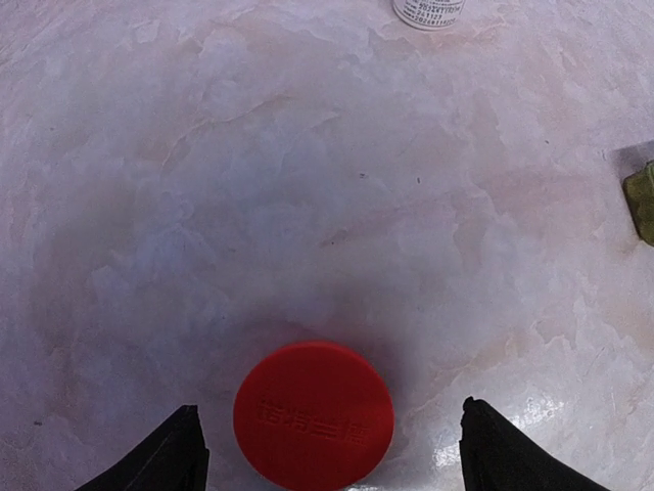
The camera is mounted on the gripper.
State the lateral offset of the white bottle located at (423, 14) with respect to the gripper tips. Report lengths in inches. 1.7 inches to the right
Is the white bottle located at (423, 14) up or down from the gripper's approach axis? up
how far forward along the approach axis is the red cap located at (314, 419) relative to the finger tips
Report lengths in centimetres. 0.6 centimetres
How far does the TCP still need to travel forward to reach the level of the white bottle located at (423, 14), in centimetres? 11.0 centimetres
